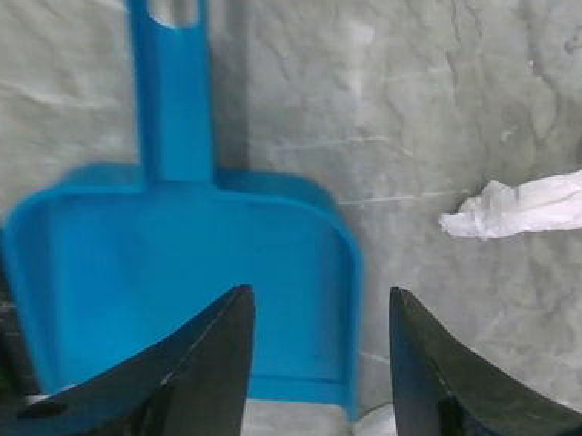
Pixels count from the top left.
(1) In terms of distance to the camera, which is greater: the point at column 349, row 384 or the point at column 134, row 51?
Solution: the point at column 349, row 384
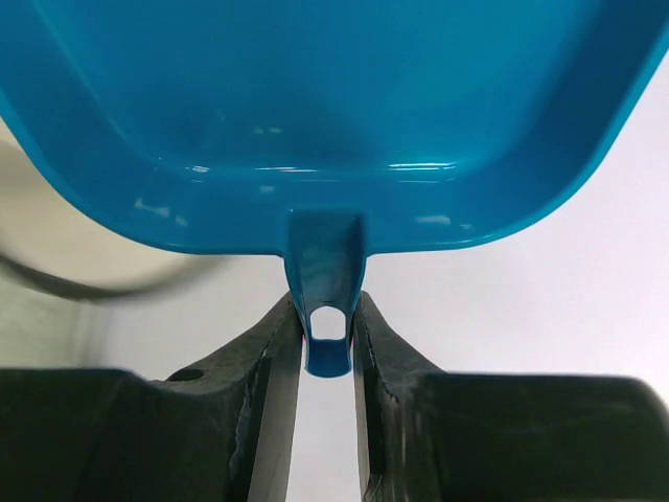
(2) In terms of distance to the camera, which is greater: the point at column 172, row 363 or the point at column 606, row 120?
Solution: the point at column 172, row 363
